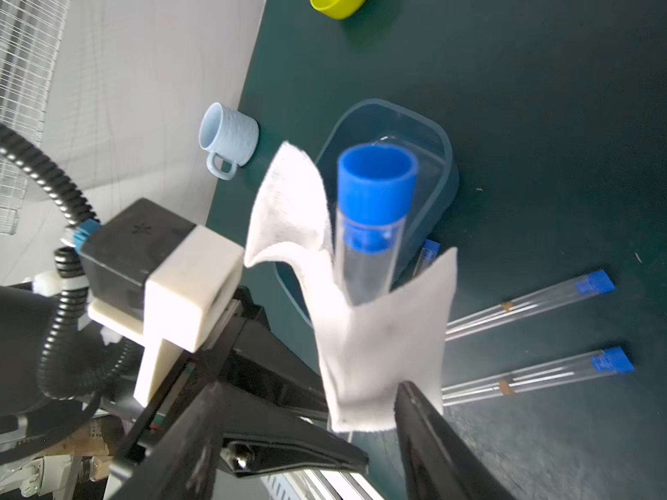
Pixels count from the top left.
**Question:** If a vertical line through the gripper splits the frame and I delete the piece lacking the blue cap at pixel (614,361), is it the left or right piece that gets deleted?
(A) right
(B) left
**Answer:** (B) left

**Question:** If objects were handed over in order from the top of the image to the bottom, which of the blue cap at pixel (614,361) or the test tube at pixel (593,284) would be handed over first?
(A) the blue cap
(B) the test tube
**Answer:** (B) the test tube

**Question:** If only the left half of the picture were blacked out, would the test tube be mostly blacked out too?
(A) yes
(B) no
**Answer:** (B) no

